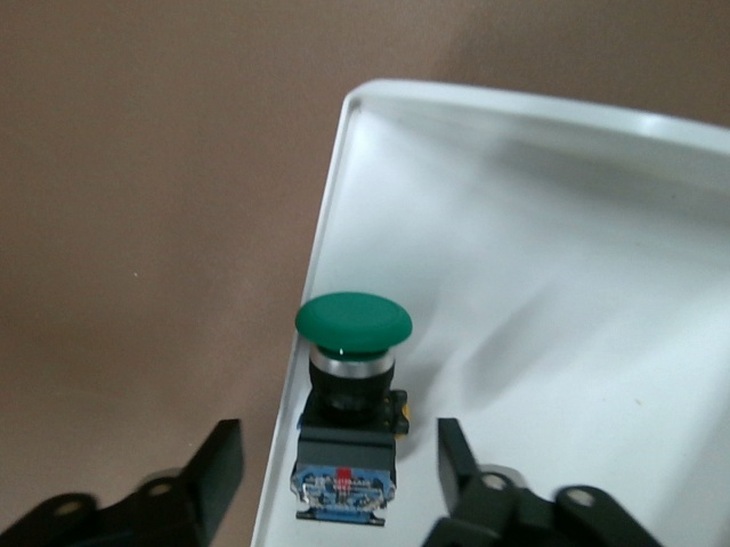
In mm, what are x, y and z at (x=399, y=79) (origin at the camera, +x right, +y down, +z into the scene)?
(16, -99, 221)

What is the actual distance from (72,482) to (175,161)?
236 mm

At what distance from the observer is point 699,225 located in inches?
6.38

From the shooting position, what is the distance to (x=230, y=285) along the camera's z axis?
255mm

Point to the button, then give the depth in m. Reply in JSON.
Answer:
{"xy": [351, 399], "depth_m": 0.142}

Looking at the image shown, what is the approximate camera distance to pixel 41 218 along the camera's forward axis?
250 mm

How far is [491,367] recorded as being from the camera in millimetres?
181

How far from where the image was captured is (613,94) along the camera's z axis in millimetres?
217

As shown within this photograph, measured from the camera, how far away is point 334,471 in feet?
0.48

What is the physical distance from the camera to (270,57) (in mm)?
221

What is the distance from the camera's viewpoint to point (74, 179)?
0.797 ft

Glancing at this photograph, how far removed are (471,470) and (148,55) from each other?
241 millimetres

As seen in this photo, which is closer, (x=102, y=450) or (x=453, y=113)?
(x=453, y=113)

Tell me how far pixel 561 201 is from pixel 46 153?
0.863ft

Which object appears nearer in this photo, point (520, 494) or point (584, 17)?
point (520, 494)

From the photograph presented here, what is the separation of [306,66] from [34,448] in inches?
11.89

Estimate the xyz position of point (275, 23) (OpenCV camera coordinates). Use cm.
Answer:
(-4.6, -12.5, 21.7)
